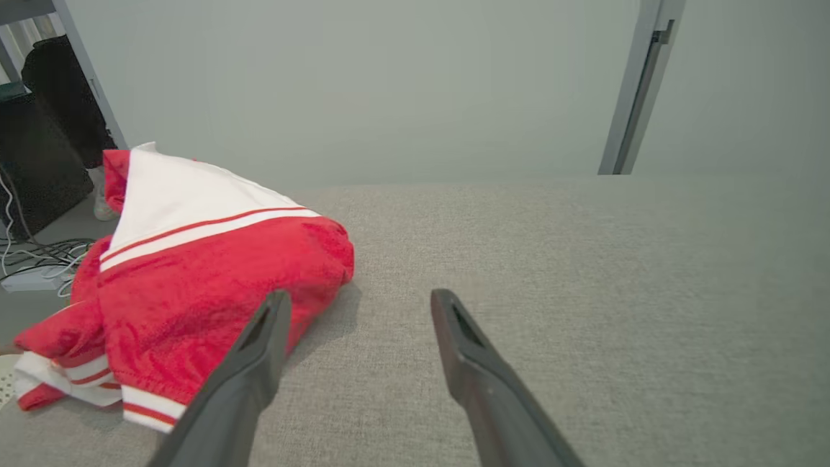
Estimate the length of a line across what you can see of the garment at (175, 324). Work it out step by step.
Physical size ~ 16.3 cm
Edges: (131, 420), (244, 179)
Size in the image = sqrt((244 - 131)**2 + (420 - 179)**2) = 266 px
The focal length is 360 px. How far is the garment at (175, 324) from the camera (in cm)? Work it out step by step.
Distance = focal length * physical size / size in the image = 360 * 16.3 / 266 = 22.1 cm
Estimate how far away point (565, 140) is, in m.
0.626
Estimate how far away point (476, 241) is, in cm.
29.6
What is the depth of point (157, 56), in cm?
62.6
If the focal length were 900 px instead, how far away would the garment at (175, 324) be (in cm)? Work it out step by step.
Distance = focal length * physical size / size in the image = 900 * 16.3 / 266 = 55.2 cm
